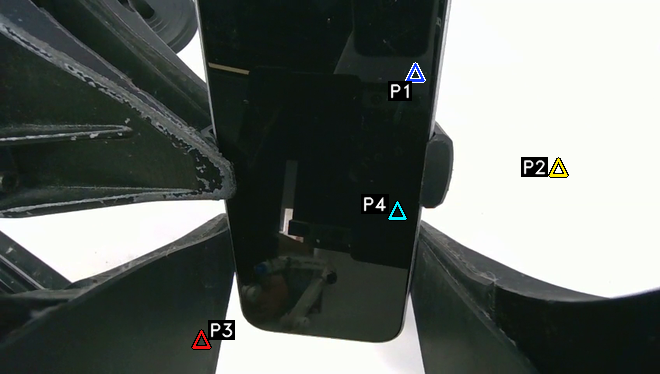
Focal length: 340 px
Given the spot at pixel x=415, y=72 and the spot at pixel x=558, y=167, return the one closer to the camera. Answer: The spot at pixel x=415, y=72.
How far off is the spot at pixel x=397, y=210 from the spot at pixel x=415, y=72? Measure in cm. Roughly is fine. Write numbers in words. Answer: Four centimetres.
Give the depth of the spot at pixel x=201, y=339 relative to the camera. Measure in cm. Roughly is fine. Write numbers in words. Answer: Ten centimetres.
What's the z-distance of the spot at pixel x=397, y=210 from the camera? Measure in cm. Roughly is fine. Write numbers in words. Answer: Eleven centimetres.
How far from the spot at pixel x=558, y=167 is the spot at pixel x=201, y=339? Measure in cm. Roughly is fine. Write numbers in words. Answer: Thirty-three centimetres.
